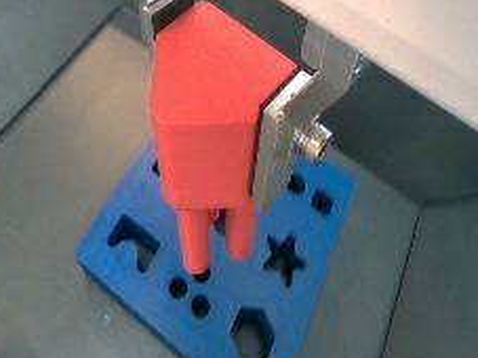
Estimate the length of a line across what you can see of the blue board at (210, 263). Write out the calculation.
Physical span ≈ 23.8 cm
Edge pixels: (93, 223), (313, 300)
Span in the image = sqrt((313 - 93)^2 + (300 - 223)^2) = 233 px
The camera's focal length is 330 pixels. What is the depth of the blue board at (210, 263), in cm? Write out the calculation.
Depth = focal length * physical span / span in the image = 330 * 23.8 / 233 = 33.7 cm
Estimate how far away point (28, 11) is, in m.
0.462
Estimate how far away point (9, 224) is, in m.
0.402
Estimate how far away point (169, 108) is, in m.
0.111
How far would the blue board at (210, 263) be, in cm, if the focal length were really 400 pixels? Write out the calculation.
Depth = focal length * physical span / span in the image = 400 * 23.8 / 233 = 40.9 cm
